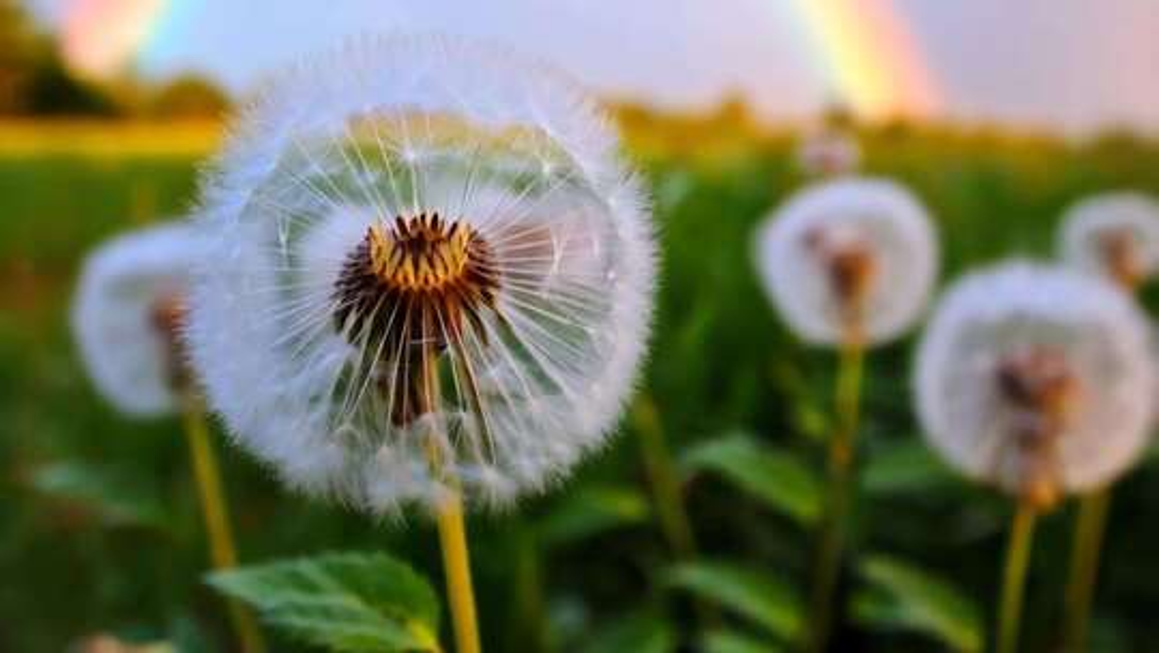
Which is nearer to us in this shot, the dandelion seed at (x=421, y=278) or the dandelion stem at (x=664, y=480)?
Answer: The dandelion seed
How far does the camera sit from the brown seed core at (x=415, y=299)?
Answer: ~24.4 centimetres
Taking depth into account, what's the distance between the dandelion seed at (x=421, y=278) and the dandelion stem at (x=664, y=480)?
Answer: ~19.9 centimetres
